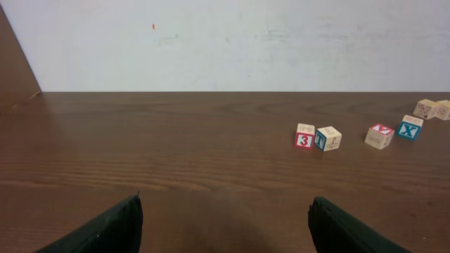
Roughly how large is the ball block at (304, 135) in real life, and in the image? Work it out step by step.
Actual size ≈ 3.9 cm
Endpoints: (303, 147), (306, 124)
Size in pixels = √((306 - 303)² + (147 - 124)²) = 23 px
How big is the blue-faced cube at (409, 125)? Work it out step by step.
Actual size ≈ 3.7 cm
Endpoints: (406, 137), (413, 117)
Size in pixels = √((413 - 406)² + (137 - 117)²) = 21 px
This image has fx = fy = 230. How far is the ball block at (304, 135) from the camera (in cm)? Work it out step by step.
Distance from the camera = focal length × actual size / size in pixels = 230 × 3.9 / 23 = 39.0 cm
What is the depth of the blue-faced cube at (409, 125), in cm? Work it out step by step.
Distance from the camera = focal length × actual size / size in pixels = 230 × 3.7 / 21 = 40.5 cm
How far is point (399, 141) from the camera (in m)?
0.405
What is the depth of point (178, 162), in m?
0.371
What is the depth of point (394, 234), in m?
0.257
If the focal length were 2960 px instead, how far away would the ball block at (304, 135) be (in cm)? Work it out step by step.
Distance from the camera = focal length × actual size / size in pixels = 2960 × 3.9 / 23 = 501.9 cm
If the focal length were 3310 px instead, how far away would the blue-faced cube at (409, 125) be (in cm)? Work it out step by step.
Distance from the camera = focal length × actual size / size in pixels = 3310 × 3.7 / 21 = 583.2 cm
